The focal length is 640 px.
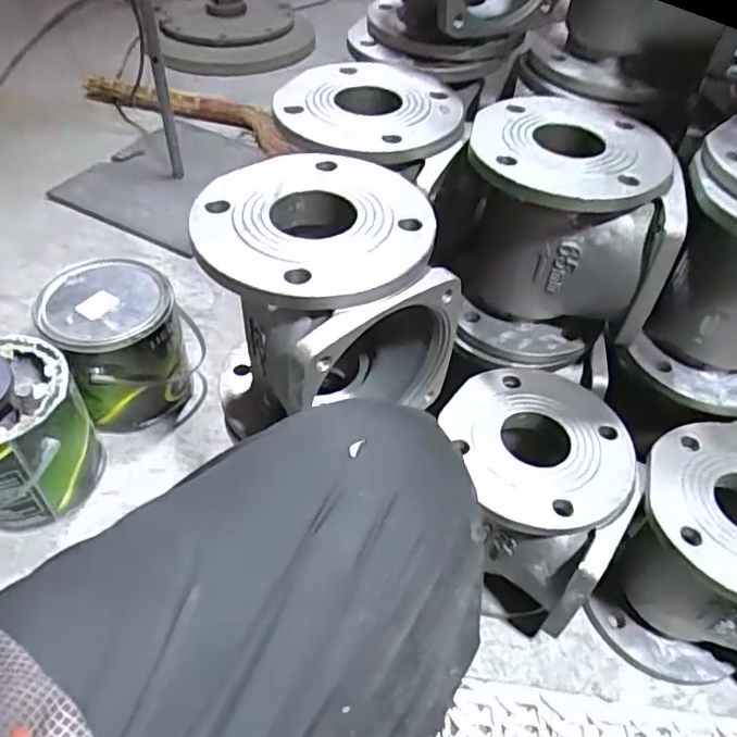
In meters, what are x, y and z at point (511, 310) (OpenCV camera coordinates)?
(0.146, -0.059, 0.651)

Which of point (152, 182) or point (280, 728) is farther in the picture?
point (152, 182)

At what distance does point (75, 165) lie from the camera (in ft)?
3.873

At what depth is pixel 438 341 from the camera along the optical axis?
1.701ft

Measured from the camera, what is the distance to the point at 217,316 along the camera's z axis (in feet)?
3.114

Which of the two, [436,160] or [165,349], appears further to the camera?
[165,349]

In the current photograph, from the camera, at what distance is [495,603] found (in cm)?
65.9

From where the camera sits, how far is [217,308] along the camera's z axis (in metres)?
0.950

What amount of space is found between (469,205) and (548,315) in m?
0.154

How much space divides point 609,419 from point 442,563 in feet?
1.201

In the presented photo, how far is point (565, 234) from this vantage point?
1.814 feet

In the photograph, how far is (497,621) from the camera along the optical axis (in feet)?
2.156

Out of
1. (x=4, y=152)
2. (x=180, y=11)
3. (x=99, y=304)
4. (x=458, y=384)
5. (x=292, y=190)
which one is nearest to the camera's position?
(x=292, y=190)

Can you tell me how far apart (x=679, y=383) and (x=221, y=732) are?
20.62 inches

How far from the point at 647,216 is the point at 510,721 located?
404 millimetres

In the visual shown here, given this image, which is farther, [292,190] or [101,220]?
[101,220]

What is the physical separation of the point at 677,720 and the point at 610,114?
0.489 m

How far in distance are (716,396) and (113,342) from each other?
2.040 feet

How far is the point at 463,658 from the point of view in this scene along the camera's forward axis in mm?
308

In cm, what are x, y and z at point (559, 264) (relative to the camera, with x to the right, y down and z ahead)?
(17.2, -9.3, 57.3)

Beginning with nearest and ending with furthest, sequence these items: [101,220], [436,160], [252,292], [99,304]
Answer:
[252,292] < [436,160] < [99,304] < [101,220]

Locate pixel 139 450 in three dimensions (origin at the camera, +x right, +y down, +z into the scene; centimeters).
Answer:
(-28.4, 10.2, 79.1)

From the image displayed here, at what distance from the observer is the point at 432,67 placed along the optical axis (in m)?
0.608
